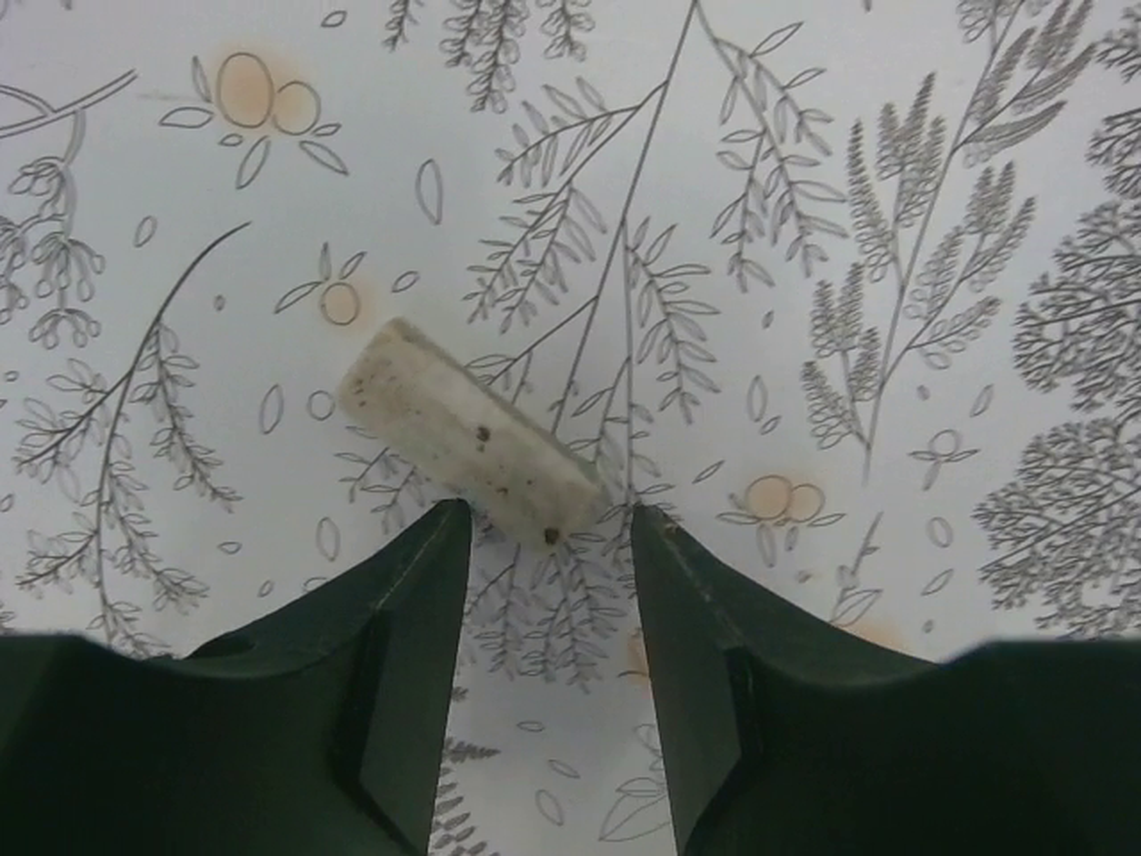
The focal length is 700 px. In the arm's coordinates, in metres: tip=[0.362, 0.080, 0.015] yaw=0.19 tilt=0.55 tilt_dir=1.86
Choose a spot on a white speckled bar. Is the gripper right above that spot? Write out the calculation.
White speckled bar: pixel (405, 391)
Where the gripper would land: (550, 518)
Offset right in the picture: about -0.029 m
Offset up in the picture: about 0.029 m
Picture right, in the arm's axes = (cos(yaw), sin(yaw)) = (cos(0.19), sin(0.19)) = (0.982, 0.189)
Picture up, in the arm's axes = (-sin(yaw), cos(yaw)) = (-0.189, 0.982)
Move = offset right * picture right + offset up * picture up = -0.029 * (0.982, 0.189) + 0.029 * (-0.189, 0.982) = (-0.034, 0.023) m
Goal = tip + move = (0.362, 0.080) + (-0.034, 0.023) = (0.328, 0.103) m
Distance to move = sqrt((-0.034)^2 + 0.023^2) = 0.041 m
Lined up (within 0.02 m)? 0.041 >= 0.02, so no
